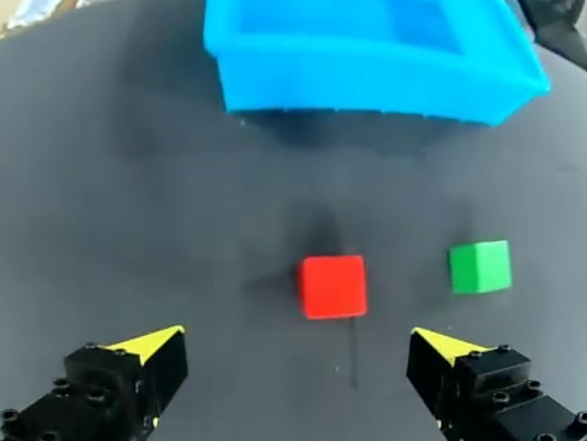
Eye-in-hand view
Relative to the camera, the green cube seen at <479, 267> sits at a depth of 0.16m.
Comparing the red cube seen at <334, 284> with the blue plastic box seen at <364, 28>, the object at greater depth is the blue plastic box.
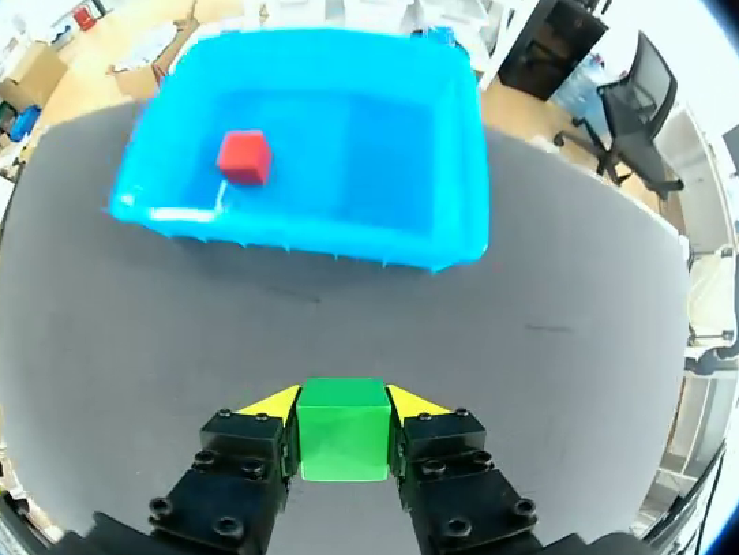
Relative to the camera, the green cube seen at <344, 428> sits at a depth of 0.09m.
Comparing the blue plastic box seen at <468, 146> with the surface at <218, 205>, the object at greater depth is the surface at <218, 205>.
